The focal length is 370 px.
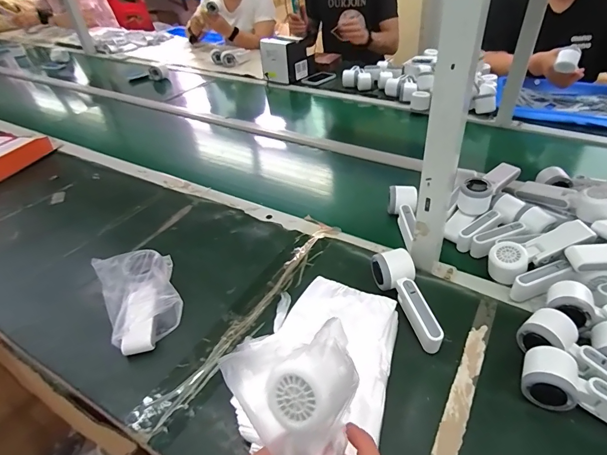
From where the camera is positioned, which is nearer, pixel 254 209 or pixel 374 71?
pixel 254 209

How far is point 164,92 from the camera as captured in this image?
1.60 meters

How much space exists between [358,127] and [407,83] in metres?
0.27

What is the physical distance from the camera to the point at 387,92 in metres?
1.24

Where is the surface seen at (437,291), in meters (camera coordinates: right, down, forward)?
(0.213, 0.100, 0.559)

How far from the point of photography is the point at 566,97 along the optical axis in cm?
111.9

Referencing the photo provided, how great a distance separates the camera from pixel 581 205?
1.899ft

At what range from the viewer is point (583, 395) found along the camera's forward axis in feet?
1.32

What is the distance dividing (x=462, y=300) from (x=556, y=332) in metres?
0.13

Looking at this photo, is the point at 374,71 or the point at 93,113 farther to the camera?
the point at 93,113

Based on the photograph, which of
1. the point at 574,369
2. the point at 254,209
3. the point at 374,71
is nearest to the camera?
the point at 574,369

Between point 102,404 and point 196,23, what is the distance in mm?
1752

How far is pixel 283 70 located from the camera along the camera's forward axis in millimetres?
1388

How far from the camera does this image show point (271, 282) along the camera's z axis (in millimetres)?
627

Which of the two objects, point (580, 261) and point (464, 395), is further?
point (580, 261)

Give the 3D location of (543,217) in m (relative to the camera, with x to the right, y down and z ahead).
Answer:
(0.434, -0.018, 0.623)

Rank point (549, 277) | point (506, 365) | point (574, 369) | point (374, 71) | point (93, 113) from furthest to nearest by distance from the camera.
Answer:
point (93, 113)
point (374, 71)
point (549, 277)
point (506, 365)
point (574, 369)

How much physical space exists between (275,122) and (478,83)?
80.1cm

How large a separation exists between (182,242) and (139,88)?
43.84 inches

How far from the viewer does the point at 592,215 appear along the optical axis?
575 mm

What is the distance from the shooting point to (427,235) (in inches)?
21.96

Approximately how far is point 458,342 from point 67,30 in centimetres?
260.4

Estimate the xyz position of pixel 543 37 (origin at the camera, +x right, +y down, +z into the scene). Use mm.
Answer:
(908, -716, 1305)
